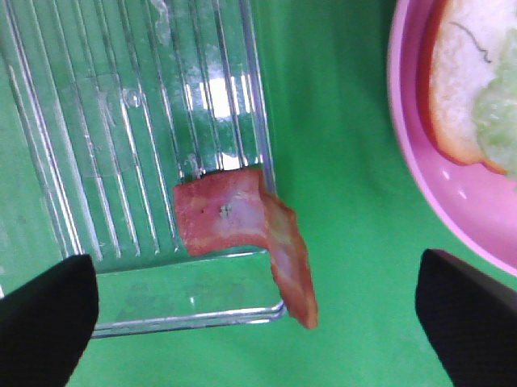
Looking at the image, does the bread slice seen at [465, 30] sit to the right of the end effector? yes
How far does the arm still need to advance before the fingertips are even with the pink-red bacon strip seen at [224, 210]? The remaining forward travel before the fingers are even with the pink-red bacon strip seen at [224, 210] is 9.0 centimeters.
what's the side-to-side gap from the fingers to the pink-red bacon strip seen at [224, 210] Measured sideways from the fingers, the position of the pink-red bacon strip seen at [224, 210] is 1.6 centimeters to the left.
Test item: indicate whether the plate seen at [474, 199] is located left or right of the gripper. Horizontally, the plate seen at [474, 199] is offset from the gripper to the right.
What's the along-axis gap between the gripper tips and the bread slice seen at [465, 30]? For the fingertips to be even with the bread slice seen at [465, 30], the arm must advance 7.2 centimeters.
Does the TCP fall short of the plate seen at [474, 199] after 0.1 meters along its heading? no
